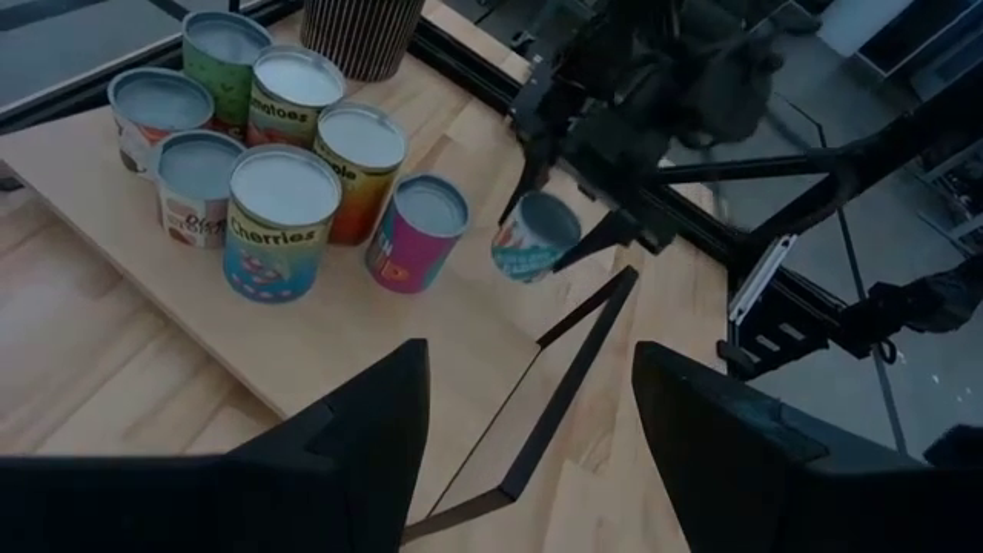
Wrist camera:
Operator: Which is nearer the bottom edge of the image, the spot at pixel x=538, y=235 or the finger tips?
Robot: the finger tips
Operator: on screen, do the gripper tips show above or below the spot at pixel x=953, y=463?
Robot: above
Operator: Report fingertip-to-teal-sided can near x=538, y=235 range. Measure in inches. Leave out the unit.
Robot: 12.8
